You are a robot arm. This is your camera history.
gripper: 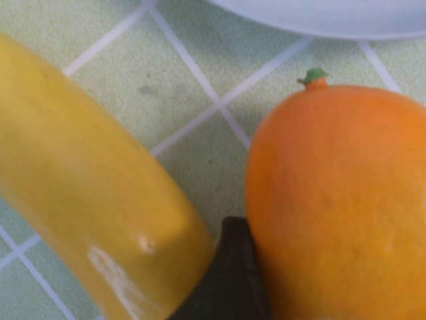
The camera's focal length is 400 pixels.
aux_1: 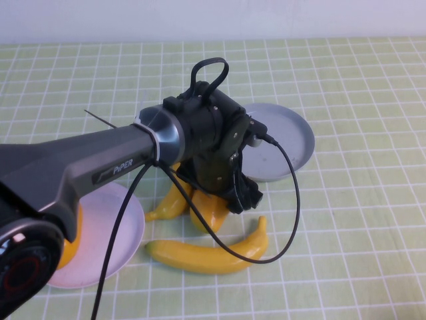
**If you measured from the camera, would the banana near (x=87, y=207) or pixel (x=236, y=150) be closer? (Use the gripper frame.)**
The banana near (x=87, y=207)

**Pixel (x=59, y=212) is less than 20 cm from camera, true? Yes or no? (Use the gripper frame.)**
Yes

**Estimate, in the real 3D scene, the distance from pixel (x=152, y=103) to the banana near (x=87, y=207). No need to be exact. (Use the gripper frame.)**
5 cm

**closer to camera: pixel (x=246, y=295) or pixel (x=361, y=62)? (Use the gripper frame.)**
Pixel (x=246, y=295)

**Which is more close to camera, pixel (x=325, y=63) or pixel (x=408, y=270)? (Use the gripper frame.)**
Pixel (x=408, y=270)

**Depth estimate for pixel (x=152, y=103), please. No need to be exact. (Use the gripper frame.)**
14 cm

